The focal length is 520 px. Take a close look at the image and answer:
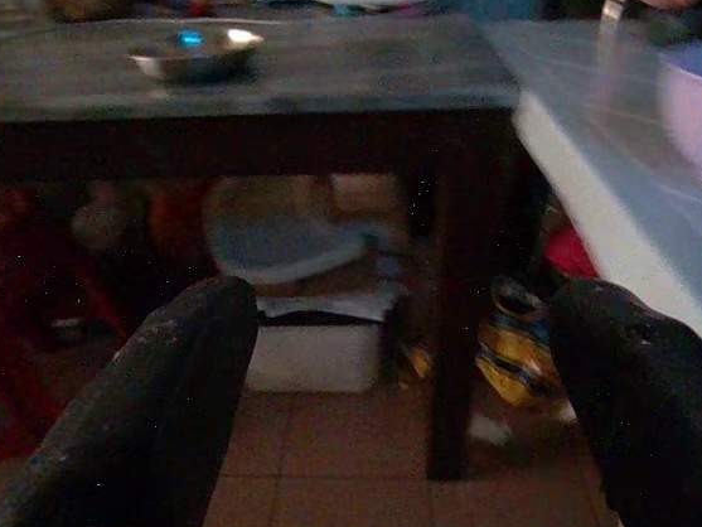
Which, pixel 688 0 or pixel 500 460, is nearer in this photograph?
pixel 688 0

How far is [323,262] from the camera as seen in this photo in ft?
3.051

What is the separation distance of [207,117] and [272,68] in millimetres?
106

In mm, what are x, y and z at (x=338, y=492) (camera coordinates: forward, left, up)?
(865, 21, -392)

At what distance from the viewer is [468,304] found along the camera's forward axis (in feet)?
2.002

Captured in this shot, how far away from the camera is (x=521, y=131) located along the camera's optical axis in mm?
450

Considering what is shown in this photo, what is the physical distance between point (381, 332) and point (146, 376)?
87.8 centimetres

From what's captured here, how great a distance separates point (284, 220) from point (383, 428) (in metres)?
0.448

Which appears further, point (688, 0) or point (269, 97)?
point (688, 0)

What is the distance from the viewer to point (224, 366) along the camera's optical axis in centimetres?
8.3

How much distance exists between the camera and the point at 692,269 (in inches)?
8.47

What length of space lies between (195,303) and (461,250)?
1.636ft

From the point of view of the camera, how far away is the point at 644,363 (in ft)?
0.221

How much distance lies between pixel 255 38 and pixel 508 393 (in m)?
0.675

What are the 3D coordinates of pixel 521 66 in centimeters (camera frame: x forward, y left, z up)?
(48.9, -16.5, 19.1)

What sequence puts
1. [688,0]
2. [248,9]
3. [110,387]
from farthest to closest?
[248,9] → [688,0] → [110,387]

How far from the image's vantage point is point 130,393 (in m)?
0.063

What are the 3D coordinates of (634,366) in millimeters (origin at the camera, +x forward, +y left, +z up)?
(69, -40, -14)

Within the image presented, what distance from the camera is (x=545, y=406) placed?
83.1cm

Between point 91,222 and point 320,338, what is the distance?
1.812 feet

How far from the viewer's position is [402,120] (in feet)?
1.527

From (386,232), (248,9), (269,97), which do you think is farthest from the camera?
(386,232)

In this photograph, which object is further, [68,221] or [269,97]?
[68,221]
